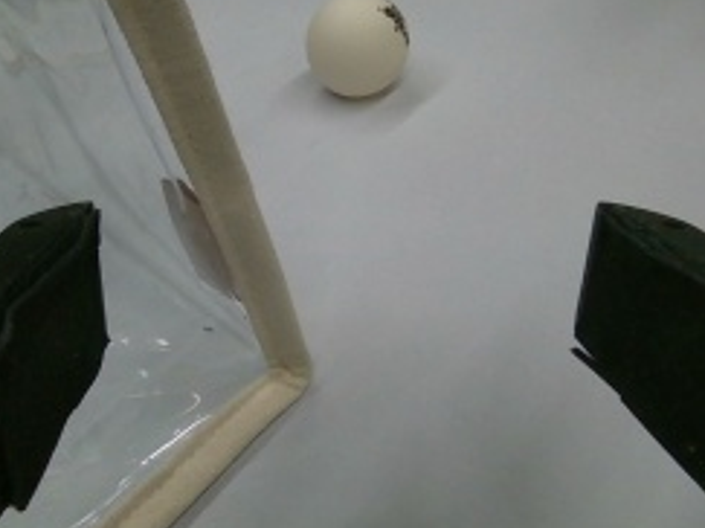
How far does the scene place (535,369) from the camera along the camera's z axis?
164mm

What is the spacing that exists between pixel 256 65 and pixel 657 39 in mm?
167

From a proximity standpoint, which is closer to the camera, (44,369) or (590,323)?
(44,369)

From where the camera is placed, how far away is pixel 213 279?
0.483 ft

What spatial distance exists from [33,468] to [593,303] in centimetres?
8.1

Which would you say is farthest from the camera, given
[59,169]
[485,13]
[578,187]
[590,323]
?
[485,13]

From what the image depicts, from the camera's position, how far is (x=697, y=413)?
0.268ft

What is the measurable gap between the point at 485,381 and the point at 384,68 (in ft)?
0.419

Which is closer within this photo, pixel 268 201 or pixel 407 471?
pixel 407 471

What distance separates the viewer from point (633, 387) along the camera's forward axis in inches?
3.65

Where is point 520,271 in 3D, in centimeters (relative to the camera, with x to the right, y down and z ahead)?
(4.8, 0.2, 18.6)

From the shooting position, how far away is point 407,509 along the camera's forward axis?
142mm

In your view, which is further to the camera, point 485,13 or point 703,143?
point 485,13

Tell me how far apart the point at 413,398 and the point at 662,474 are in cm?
5.6

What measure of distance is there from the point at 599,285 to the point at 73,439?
13.0 cm

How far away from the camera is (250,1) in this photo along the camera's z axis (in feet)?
1.045

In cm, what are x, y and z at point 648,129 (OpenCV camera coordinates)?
(10.2, -4.7, 22.5)

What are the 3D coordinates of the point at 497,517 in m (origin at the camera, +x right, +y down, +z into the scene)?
(0.031, 0.054, 0.140)

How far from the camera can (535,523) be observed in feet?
0.456

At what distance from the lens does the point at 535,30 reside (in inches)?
10.86

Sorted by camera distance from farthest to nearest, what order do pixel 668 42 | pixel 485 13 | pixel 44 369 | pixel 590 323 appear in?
pixel 485 13
pixel 668 42
pixel 590 323
pixel 44 369

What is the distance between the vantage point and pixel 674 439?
86mm

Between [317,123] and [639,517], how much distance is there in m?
0.166
